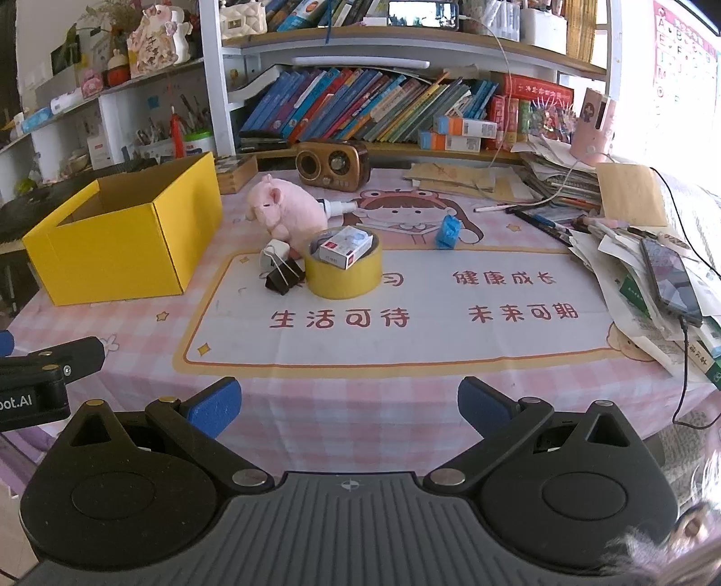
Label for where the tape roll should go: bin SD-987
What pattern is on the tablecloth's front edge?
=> It has a checked pattern.
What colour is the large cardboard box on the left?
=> The large box is yellow.
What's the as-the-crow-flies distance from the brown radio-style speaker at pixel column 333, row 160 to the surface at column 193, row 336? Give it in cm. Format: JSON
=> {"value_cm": 39}
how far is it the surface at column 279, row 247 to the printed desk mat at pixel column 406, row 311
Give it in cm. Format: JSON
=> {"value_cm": 16}
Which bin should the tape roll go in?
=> Bin SD-987
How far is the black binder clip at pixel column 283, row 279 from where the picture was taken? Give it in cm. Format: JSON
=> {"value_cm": 36}
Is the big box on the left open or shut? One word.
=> Open
